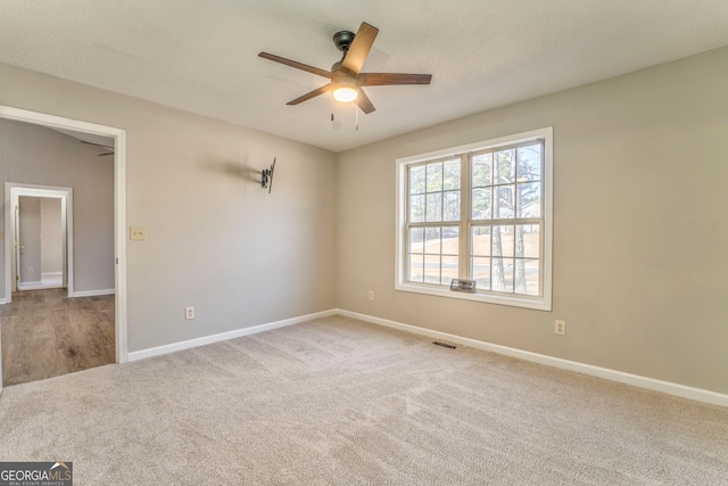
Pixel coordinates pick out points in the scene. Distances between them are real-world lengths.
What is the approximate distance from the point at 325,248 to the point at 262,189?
1281mm

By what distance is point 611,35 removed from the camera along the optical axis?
2.03 metres

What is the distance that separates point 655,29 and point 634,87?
0.61 meters

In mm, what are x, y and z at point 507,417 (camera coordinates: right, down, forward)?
(931, 1127, 2045)

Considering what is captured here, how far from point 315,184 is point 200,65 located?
7.40 feet

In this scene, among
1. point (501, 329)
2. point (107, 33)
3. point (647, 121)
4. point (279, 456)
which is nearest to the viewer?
point (279, 456)

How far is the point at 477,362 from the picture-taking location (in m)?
2.93

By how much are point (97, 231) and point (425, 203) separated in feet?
22.5

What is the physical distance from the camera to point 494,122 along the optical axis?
3.20 m

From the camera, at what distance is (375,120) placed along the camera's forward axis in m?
3.47

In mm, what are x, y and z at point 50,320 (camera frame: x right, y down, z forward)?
(-4363, 1077, 4398)

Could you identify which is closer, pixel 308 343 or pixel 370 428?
pixel 370 428

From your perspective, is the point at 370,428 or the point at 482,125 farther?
the point at 482,125

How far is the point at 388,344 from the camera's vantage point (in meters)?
3.44

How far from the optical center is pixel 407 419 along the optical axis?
2020mm

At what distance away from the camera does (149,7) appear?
1810 mm

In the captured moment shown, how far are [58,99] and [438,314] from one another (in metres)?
4.06

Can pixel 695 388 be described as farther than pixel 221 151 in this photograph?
No

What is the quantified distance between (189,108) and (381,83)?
2.26m

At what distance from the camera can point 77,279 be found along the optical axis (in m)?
6.28

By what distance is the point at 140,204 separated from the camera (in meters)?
3.00

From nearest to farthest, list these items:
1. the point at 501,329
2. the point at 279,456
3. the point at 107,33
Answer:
the point at 279,456, the point at 107,33, the point at 501,329

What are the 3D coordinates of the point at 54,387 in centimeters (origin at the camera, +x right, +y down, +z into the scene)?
(-236, 110, 241)
